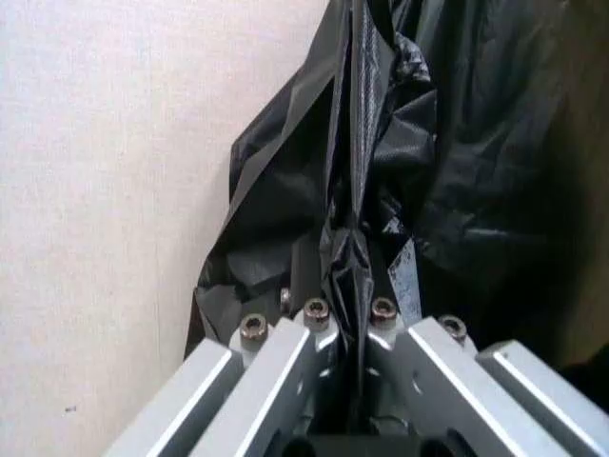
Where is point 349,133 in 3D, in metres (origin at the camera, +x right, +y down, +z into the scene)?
(0.017, -0.026, 0.111)

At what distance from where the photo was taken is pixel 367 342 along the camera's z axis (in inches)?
3.73

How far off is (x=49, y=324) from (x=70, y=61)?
4.99 inches

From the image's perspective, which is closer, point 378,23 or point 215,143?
point 378,23

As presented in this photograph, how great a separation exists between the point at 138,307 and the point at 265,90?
0.14 meters

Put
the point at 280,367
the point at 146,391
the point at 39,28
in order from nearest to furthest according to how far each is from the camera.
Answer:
the point at 280,367, the point at 39,28, the point at 146,391

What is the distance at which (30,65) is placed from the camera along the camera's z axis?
169 millimetres

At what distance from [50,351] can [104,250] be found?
0.07 meters

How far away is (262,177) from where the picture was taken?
0.14 meters

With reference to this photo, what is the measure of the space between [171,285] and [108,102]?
9.5cm

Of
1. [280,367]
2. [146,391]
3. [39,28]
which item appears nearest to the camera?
[280,367]

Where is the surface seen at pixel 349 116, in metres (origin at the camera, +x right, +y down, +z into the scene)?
(0.017, -0.030, 0.110)

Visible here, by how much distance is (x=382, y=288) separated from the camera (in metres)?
0.10

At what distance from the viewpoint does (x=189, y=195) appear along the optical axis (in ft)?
0.67

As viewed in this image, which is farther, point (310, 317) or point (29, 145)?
point (29, 145)

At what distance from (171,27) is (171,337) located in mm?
156

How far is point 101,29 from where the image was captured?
173 millimetres

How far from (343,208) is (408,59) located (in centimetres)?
5.2

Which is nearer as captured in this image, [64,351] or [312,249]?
[312,249]

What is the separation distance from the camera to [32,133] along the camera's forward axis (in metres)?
0.18

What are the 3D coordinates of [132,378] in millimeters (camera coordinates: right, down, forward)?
(-124, 81, 226)

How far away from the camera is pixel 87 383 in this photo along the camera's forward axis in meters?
0.22

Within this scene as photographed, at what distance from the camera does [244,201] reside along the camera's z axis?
0.468 ft
